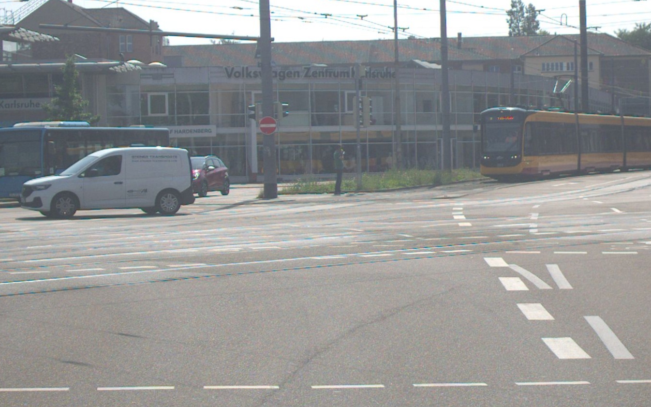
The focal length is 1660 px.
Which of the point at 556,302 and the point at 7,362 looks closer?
the point at 7,362

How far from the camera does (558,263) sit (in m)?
22.0

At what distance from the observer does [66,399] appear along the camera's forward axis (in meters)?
10.4

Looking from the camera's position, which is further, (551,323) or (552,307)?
(552,307)

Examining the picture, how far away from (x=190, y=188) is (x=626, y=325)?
2937 cm

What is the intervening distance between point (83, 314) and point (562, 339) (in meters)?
4.92

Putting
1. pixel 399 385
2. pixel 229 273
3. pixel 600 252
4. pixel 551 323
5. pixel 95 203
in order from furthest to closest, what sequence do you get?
pixel 95 203, pixel 600 252, pixel 229 273, pixel 551 323, pixel 399 385

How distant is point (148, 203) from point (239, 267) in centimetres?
2204

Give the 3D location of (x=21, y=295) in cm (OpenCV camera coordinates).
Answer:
(-329, 99, 1804)

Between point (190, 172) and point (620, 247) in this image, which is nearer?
point (620, 247)

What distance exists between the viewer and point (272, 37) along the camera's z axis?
55.5 meters

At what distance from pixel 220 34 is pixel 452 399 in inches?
1817

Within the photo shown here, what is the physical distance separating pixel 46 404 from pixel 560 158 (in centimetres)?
6903

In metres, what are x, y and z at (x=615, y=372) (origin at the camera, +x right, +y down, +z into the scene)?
(2.09, 1.21, 11.89)

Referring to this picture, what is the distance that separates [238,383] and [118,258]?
1317cm

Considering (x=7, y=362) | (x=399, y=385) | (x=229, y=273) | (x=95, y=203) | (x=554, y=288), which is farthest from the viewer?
(x=95, y=203)

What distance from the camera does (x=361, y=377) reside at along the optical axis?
462 inches

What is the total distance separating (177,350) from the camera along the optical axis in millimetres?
13146

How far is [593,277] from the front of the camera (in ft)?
64.4

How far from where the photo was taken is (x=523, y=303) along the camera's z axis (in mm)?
17199

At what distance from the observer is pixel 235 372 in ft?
39.0

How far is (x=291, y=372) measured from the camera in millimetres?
11959

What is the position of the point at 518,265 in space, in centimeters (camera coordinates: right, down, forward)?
(250, 80, 2143)
